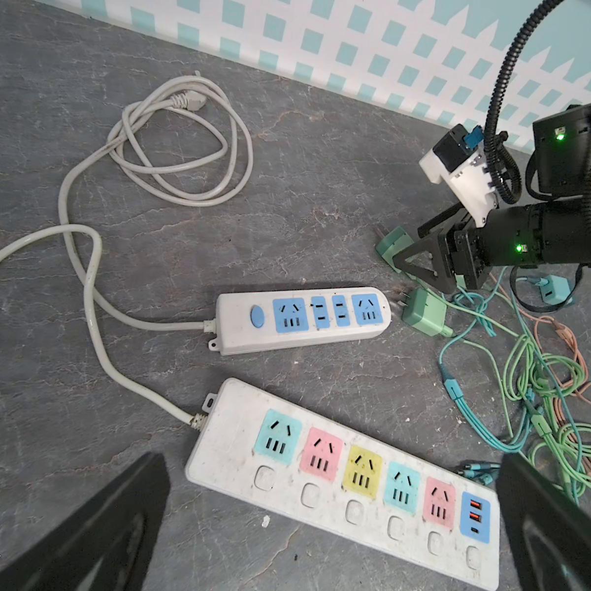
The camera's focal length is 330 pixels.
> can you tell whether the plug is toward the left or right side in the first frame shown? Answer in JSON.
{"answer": "right"}
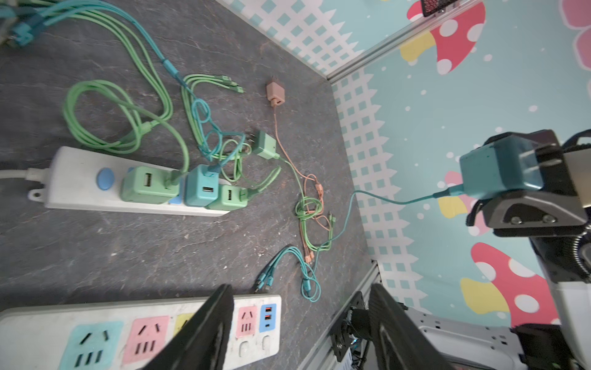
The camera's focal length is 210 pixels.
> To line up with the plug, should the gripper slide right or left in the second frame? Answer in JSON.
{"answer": "left"}
